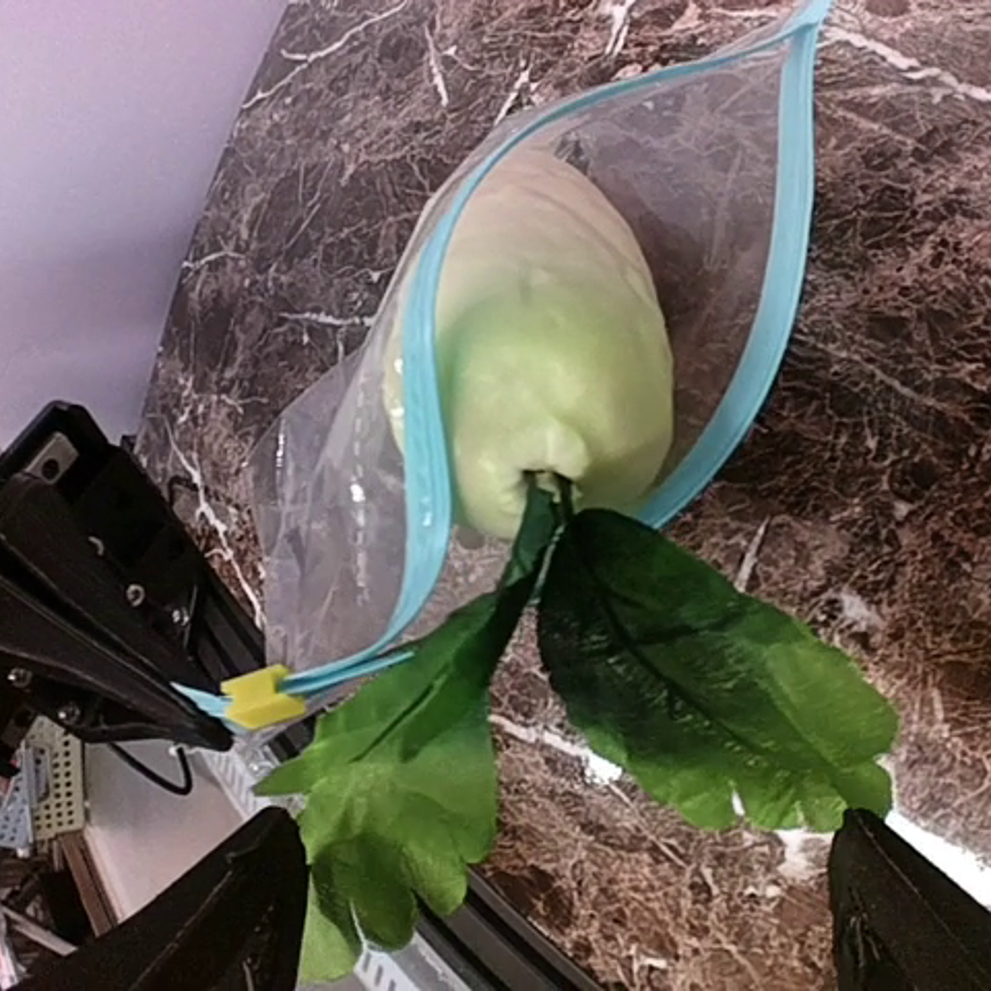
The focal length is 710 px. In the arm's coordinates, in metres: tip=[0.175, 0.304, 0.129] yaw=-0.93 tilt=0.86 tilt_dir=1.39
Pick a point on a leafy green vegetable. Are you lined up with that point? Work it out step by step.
Leafy green vegetable: at (692, 682)
Spot straight below the gripper: (829, 724)
Gap right in the picture ≈ 0.008 m (measured in the arm's xy plane; from this camera angle, the point appears left of the landing spot)
Gap up in the picture ≈ 0.024 m
Picture right, in the arm's axes = (cos(yaw), sin(yaw)) = (cos(-0.93), sin(-0.93)) = (0.598, -0.802)
Picture up, in the arm's axes = (-sin(yaw), cos(yaw)) = (0.802, 0.598)
Move = gap right * picture right + gap up * picture up = 0.008 * (0.598, -0.802) + 0.024 * (0.802, 0.598) = (0.024, 0.008) m
New position = tip + move = (0.175, 0.304) + (0.024, 0.008) = (0.199, 0.312) m
Distance to move = sqrt(0.024^2 + 0.008^2) = 0.025 m
Lined up (within 0.02 m)? 0.025 >= 0.02, so no
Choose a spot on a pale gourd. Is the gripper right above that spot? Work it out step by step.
Pale gourd: at (554, 352)
Spot straight below the gripper: (829, 724)
Gap right in the picture ≈ -0.015 m
Gap up in the picture ≈ 0.081 m
Picture right, in the arm's axes = (cos(yaw), sin(yaw)) = (cos(-0.93), sin(-0.93)) = (0.598, -0.802)
Picture up, in the arm's axes = (-sin(yaw), cos(yaw)) = (0.802, 0.598)
Move = gap right * picture right + gap up * picture up = -0.015 * (0.598, -0.802) + 0.081 * (0.802, 0.598) = (0.056, 0.060) m
New position = tip + move = (0.175, 0.304) + (0.056, 0.060) = (0.231, 0.364) m
Distance to move = sqrt(0.056^2 + 0.060^2) = 0.082 m
Lined up (within 0.02 m)? 0.082 >= 0.02, so no
